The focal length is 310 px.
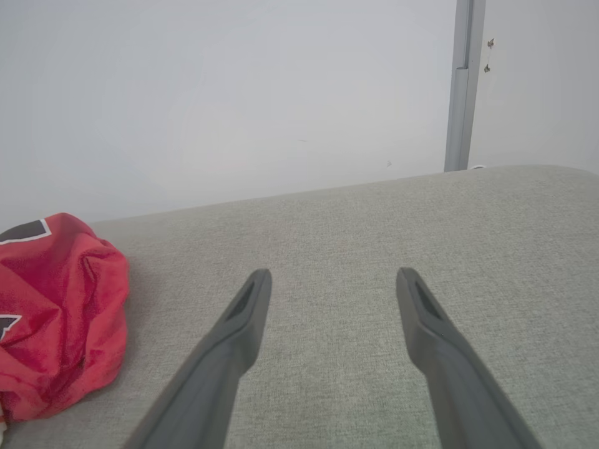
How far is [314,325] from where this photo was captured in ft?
0.70

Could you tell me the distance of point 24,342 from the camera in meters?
0.20

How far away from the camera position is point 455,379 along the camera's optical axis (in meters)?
0.06

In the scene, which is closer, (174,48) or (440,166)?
(174,48)

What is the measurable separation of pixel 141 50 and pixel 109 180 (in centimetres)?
23.5

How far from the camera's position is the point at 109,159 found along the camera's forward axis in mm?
563

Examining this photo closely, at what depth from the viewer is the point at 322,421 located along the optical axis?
166mm

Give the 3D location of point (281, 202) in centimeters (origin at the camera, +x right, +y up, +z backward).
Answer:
(-2.1, 2.6, -38.0)

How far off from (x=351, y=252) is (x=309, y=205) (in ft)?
0.36

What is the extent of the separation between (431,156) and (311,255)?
0.40m

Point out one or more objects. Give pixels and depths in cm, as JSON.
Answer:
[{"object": "plain white wall", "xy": [177, 93], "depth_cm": 50.7}, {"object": "slim grey vertical metal strip", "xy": [462, 93], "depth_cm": 53.8}]

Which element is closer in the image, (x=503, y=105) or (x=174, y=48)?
(x=174, y=48)

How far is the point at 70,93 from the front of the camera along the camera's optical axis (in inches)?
19.99

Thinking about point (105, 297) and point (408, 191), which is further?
point (408, 191)

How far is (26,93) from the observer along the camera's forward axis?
508 millimetres

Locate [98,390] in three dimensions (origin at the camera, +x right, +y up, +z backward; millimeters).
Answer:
(-129, -107, -206)

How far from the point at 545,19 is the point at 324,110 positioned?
40.7 centimetres

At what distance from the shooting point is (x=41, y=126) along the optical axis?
535mm
